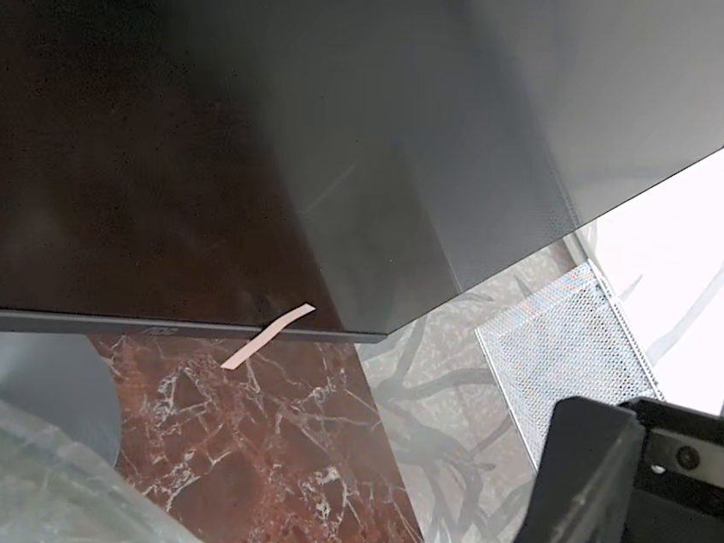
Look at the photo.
The point at x=295, y=87 sits eight inches from the camera.
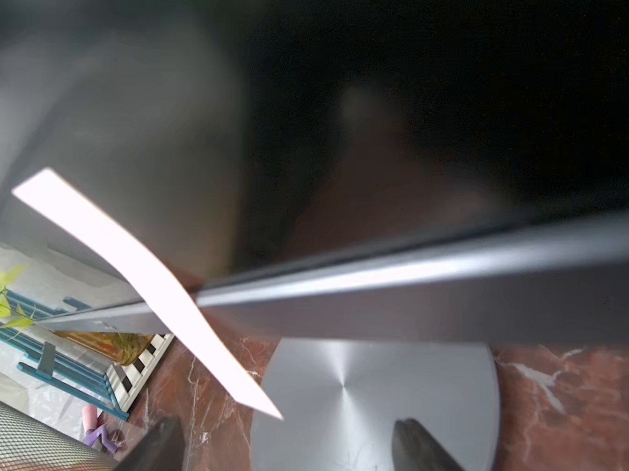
The point at x=105, y=468 sits eleven inches from the camera.
